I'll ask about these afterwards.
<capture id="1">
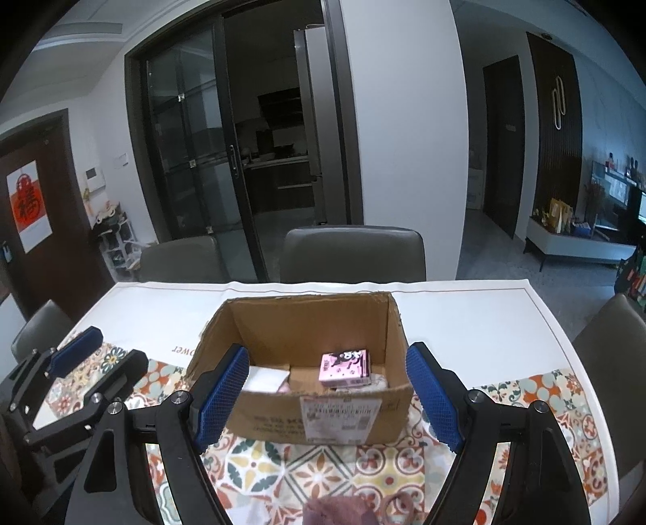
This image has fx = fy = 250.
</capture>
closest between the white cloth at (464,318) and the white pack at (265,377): The white pack
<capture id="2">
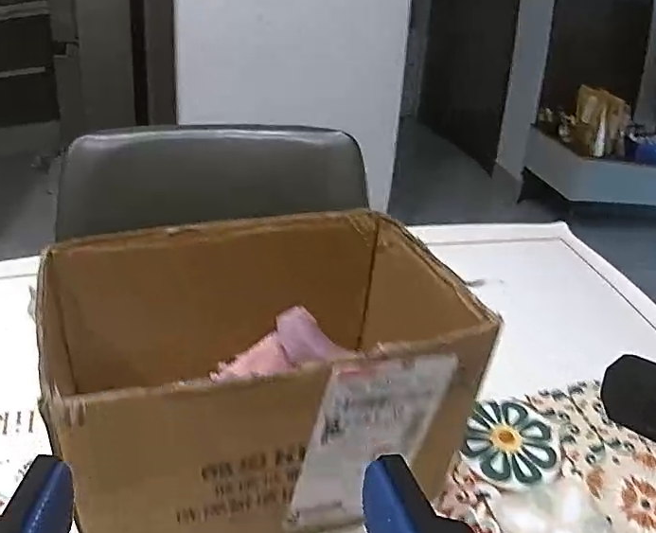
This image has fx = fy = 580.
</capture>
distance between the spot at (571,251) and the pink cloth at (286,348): 50cm
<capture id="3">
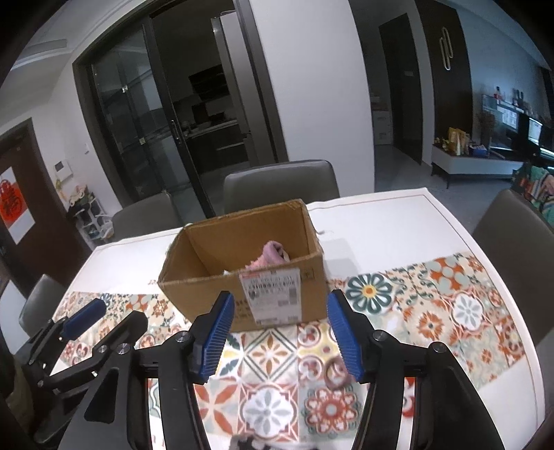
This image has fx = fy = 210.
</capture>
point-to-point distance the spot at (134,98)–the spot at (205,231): 160cm
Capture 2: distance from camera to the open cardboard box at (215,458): 26cm
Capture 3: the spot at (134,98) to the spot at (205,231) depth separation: 70cm
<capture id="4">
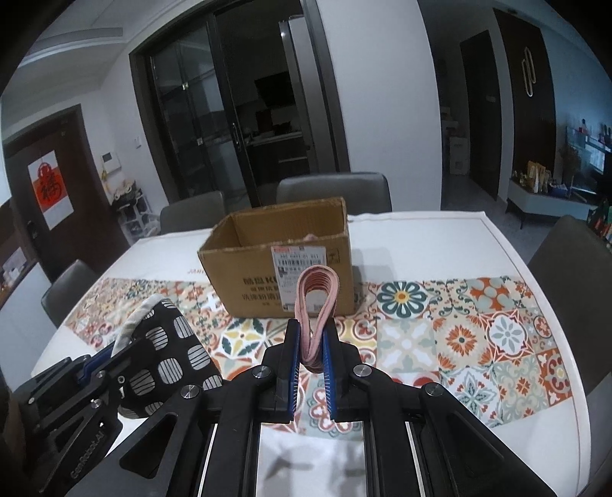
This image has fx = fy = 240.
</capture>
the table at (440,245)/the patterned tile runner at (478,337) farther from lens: The table
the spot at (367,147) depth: 125cm
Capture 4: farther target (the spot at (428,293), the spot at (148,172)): The spot at (148,172)
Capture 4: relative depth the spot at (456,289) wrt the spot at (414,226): -20cm
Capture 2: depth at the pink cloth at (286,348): 38cm
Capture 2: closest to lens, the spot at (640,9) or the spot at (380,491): The spot at (380,491)
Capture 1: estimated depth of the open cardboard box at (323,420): 22cm
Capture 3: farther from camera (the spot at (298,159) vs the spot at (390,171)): The spot at (390,171)
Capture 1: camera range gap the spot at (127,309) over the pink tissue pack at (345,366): 27cm
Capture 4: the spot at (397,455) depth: 4cm
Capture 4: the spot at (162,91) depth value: 125cm
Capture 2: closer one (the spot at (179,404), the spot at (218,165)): The spot at (179,404)
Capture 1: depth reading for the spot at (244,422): 25cm
